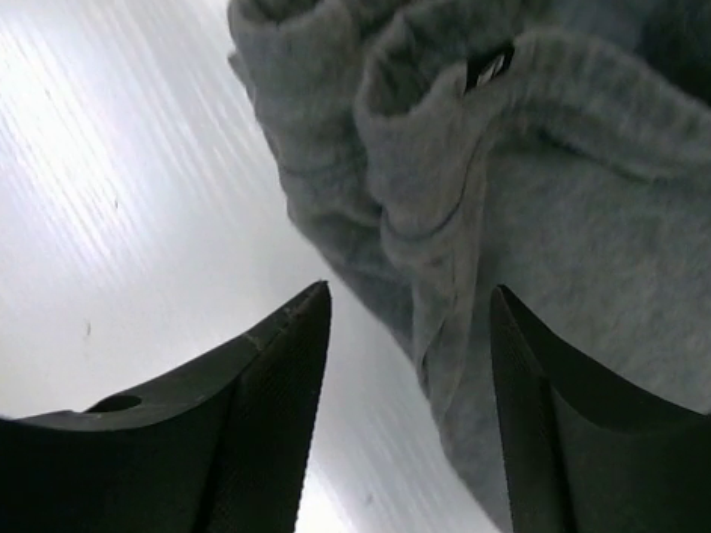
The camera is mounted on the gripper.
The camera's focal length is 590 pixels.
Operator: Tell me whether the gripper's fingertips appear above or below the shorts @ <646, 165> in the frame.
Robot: Below.
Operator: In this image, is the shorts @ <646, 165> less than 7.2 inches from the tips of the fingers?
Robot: Yes.
